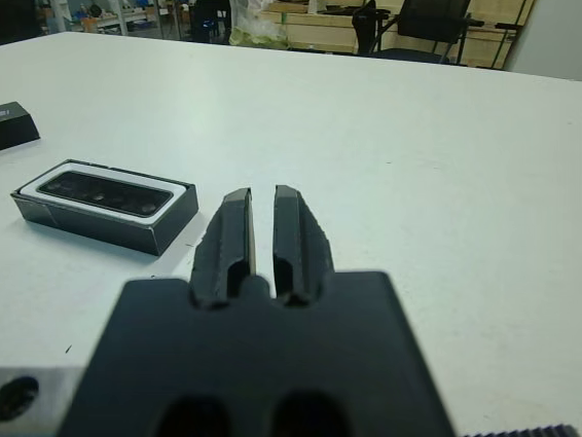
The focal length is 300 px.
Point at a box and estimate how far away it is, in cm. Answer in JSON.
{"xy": [148, 233], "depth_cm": 17.0}
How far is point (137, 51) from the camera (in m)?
0.608
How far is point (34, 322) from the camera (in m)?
0.146
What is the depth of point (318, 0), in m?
2.483
